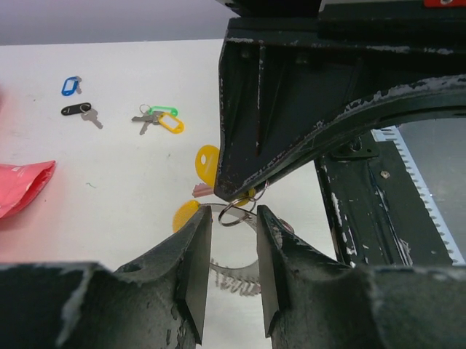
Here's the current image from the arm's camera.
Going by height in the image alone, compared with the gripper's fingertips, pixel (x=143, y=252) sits lower.
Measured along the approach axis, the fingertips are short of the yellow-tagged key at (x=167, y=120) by 27.1 cm.
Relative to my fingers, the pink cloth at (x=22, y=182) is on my left.
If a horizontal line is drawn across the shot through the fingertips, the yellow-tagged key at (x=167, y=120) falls above it.
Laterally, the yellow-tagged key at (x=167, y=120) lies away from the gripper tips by 10.5 cm left.
